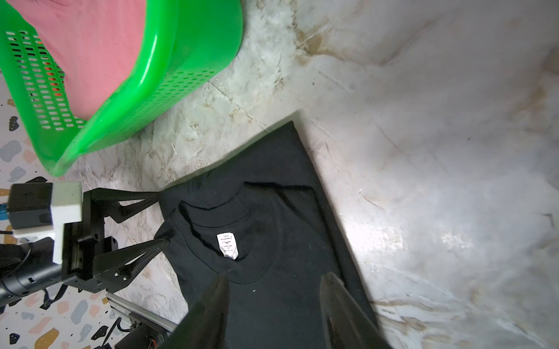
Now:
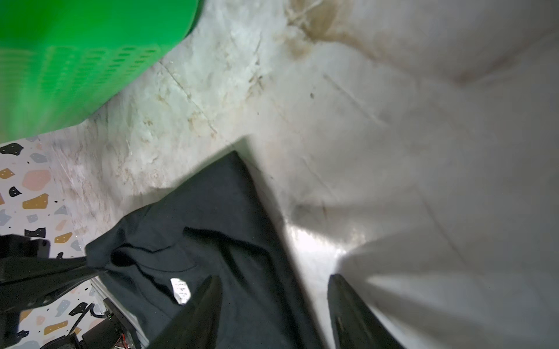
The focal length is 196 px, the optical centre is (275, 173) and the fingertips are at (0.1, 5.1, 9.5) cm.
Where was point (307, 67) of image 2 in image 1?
[309, 68]
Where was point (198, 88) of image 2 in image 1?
[238, 93]
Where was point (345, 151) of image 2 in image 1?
[335, 110]
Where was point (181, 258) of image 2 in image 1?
[235, 210]
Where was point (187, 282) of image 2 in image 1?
[235, 233]
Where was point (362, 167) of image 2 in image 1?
[345, 116]
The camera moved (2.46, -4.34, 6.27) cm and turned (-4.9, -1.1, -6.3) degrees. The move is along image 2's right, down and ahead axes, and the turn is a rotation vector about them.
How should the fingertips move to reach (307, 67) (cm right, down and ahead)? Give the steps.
Match in image 1: (309, 68)
Lens distortion: small, but non-square pixels can throw off triangulation
Estimated depth ≈ 8.1 cm
Right of the camera ≈ 1.3 cm
Down from the camera ≈ -4.1 cm
From the fingertips = (right, down, depth) − fingertips = (1.3, -4.1, 8.1) − (0.1, 5.1, 9.5) = (1.2, -9.2, -1.4) cm
Would the fingertips close on that exact spot? no
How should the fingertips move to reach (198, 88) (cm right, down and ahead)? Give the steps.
Match in image 1: (238, 93)
Lens distortion: small
With the camera's turn undone = (238, 93) rotated by (4.9, 1.1, 6.3) degrees = (251, 69)
Disparity in x = 251 − 198 = 53 px
Pixels from centre = 251 − 275 = -24 px
Depth = (focal length × move right − pixels from centre × move ahead) / disparity = (196 × 2.46 − (-24) × 6.27) / 53 = (482.16 − (-150.48)) / 53 = 632.64 / 53 = 11.9 cm
Right of the camera ≈ -4.7 cm
Down from the camera ≈ -4.8 cm
From the fingertips = (right, down, depth) − fingertips = (-4.7, -4.8, 11.9) − (0.1, 5.1, 9.5) = (-4.8, -9.9, 2.4) cm
Would the fingertips close on that exact spot? no
